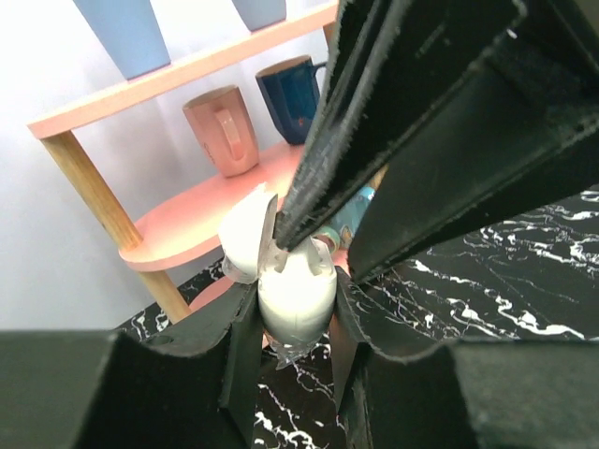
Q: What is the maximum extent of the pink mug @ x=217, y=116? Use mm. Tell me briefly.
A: End to end, the pink mug @ x=217, y=116 spans about 115 millimetres.
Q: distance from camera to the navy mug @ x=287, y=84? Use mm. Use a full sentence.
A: The navy mug @ x=287, y=84 lies at roughly 497 millimetres from the camera.
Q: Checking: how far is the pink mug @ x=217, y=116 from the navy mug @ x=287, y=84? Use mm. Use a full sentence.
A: The vector from the pink mug @ x=217, y=116 to the navy mug @ x=287, y=84 has a length of 113 millimetres.
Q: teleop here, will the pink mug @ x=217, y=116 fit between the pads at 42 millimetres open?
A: Nope
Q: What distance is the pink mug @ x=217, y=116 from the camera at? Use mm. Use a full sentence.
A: The z-distance from the camera to the pink mug @ x=217, y=116 is 449 millimetres.
